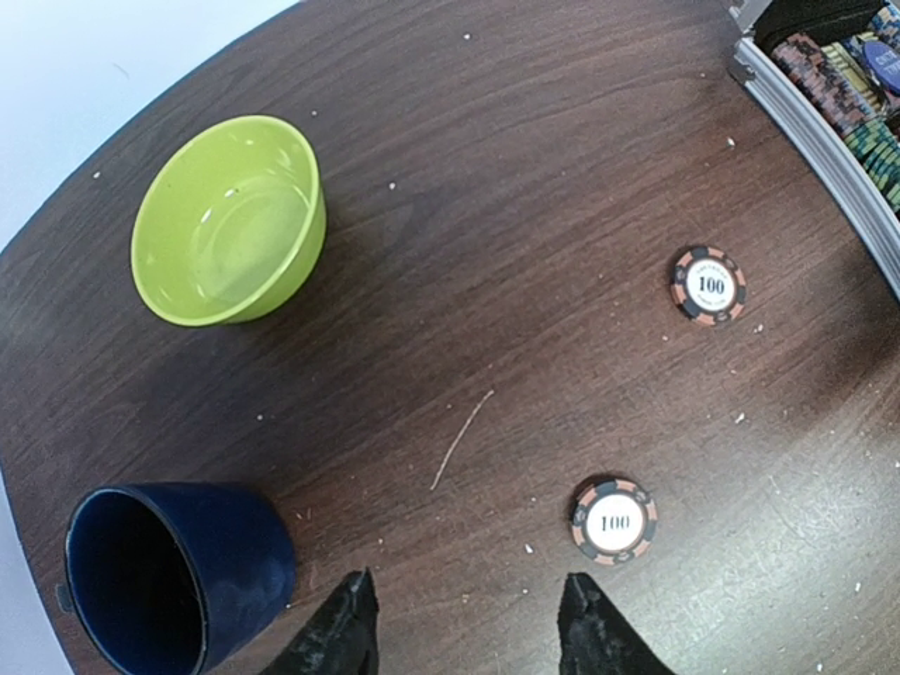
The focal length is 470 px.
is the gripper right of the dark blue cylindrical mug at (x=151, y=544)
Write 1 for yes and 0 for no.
1
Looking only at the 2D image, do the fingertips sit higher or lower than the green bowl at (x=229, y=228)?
In the 2D image, the fingertips appear lower than the green bowl at (x=229, y=228).
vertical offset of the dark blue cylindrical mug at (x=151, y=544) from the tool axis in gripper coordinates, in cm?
It's 8.7 cm down.
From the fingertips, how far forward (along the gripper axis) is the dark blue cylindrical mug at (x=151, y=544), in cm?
About 7.4 cm, forward only.
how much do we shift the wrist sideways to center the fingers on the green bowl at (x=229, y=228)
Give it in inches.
Something like 5.4 in left.
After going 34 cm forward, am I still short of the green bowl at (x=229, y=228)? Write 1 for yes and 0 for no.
0
